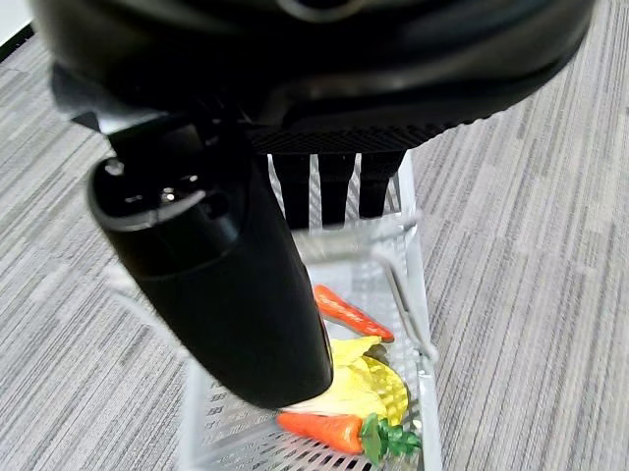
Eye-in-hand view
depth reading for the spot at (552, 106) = 0.78 m
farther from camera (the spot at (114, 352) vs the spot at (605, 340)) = the spot at (114, 352)
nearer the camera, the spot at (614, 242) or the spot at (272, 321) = the spot at (272, 321)
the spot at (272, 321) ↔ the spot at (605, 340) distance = 0.70 m
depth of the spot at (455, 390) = 0.52 m
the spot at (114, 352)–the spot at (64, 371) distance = 0.12 m
